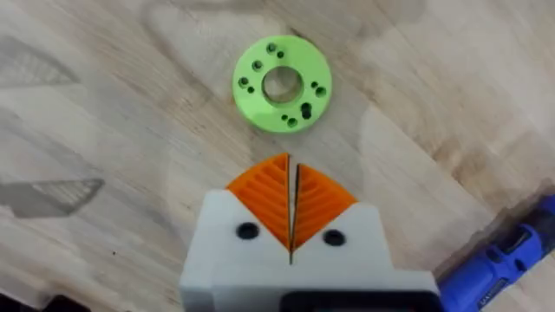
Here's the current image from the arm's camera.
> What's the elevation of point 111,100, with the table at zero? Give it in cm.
0.0 centimeters.
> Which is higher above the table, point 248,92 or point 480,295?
Point 480,295.
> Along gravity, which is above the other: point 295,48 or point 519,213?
Point 295,48.
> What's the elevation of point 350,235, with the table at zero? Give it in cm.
20.9 centimeters.
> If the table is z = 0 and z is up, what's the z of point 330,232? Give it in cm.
20.7 centimeters.
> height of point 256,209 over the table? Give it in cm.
19.0 centimeters.
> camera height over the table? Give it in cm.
30.3 centimeters.
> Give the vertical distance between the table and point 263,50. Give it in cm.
2.1 centimeters.
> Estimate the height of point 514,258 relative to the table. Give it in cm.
3.7 centimeters.
